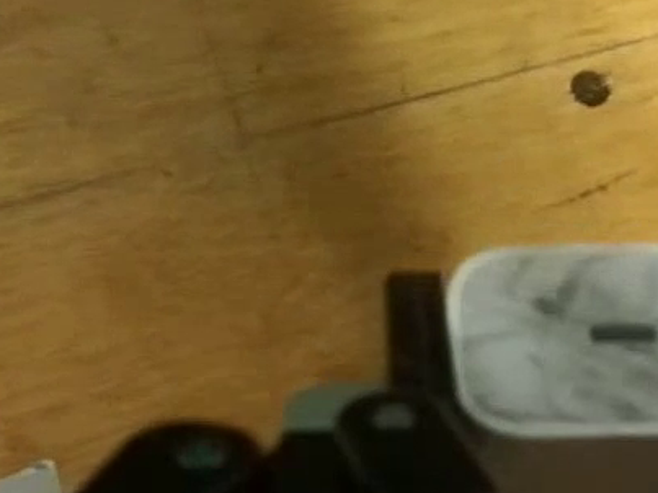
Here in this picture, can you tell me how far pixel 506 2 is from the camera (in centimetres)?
28.9

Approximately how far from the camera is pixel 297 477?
12.2 cm

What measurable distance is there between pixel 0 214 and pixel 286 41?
7.6 cm

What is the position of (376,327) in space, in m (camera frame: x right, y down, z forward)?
(0.010, 0.017, 0.249)

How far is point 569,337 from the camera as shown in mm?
148

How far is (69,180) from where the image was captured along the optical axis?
270 mm

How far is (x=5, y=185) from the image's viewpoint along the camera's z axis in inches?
10.62

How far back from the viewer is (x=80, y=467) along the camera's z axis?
9.41 inches

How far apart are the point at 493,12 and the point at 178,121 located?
79mm

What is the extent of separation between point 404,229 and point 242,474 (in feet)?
0.495

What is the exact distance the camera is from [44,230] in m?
0.264

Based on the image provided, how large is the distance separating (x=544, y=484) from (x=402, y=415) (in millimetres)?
31

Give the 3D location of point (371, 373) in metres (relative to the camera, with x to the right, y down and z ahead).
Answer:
(0.009, 0.026, 0.244)

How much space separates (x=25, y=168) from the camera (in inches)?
10.69

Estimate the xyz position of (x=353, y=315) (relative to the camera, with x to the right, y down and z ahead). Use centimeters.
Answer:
(0.5, 1.5, 25.0)

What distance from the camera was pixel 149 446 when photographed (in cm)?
11.7

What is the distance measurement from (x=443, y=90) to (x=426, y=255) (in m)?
0.044
